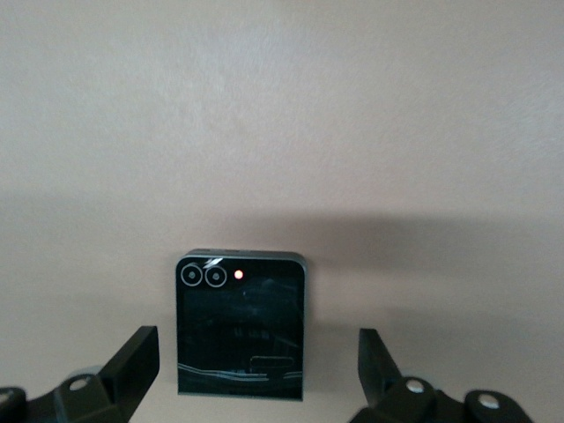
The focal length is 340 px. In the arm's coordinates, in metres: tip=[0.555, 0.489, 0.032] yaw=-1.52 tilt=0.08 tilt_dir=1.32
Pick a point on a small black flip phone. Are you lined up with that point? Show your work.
Small black flip phone: pixel (241, 324)
Spot straight below the gripper: (267, 318)
Gap right in the picture ≈ -0.014 m
Gap up in the picture ≈ -0.004 m
Picture right, in the arm's axes = (cos(yaw), sin(yaw)) = (cos(-1.52), sin(-1.52)) = (0.051, -0.999)
Picture up, in the arm's axes = (-sin(yaw), cos(yaw)) = (0.999, 0.051)
Move = gap right × picture right + gap up × picture up = -0.014 × (0.051, -0.999) + (-0.004) × (0.999, 0.051) = (-0.005, 0.014) m
Target = tip + move = (0.555, 0.489) + (-0.005, 0.014) = (0.550, 0.503) m
Distance to move = √((-0.005)² + 0.014²) = 0.015 m
Lined up (within 0.02 m)? 0.015 < 0.02, so yes
